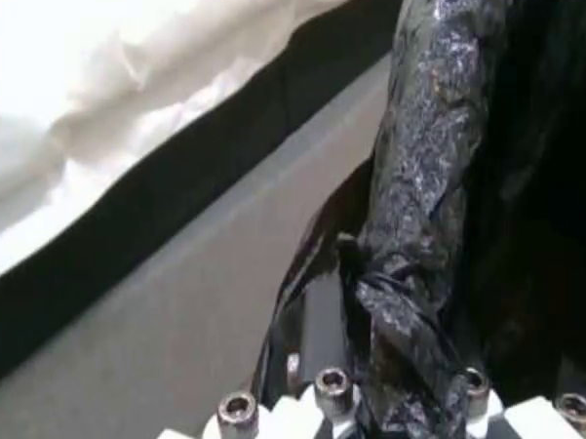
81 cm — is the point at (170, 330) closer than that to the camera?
yes
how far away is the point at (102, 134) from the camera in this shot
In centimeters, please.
about 33.9 cm
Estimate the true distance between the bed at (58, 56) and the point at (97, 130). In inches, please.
about 2.0 in
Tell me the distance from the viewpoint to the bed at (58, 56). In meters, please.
about 0.291 m
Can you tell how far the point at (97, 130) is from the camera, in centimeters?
about 33.4 cm
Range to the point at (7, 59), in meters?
about 0.265 m
